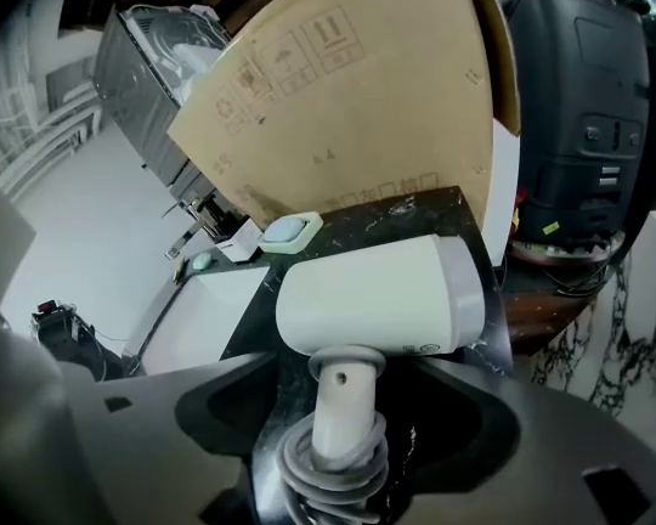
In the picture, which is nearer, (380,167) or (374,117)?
(374,117)

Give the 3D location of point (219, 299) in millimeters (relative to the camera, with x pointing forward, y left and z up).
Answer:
(332, 215, -71)

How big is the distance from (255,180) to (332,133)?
0.175m

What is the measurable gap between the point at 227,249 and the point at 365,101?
0.338 m

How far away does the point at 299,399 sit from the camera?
5.17 inches

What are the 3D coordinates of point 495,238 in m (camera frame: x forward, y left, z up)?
(0.469, -0.549, 0.085)

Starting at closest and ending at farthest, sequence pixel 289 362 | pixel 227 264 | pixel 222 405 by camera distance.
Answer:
1. pixel 222 405
2. pixel 289 362
3. pixel 227 264

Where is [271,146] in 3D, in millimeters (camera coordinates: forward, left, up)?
(263, 92, 185)

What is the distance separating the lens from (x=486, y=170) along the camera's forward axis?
0.211 metres

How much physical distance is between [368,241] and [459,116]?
0.208 m

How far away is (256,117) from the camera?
0.735 feet

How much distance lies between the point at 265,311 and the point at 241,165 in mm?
266

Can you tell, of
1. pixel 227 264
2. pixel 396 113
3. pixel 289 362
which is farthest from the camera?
pixel 227 264

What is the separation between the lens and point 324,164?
274mm

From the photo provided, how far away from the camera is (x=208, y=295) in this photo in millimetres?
372

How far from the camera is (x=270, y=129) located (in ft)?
0.783

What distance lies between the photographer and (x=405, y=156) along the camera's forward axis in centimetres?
23.4

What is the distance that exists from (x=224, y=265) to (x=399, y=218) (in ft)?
1.321

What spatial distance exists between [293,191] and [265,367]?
0.319 m

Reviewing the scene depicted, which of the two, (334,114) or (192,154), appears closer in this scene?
(334,114)

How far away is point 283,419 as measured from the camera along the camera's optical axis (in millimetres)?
123

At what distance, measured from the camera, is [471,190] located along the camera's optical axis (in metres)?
0.244

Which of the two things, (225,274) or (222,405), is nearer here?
(222,405)
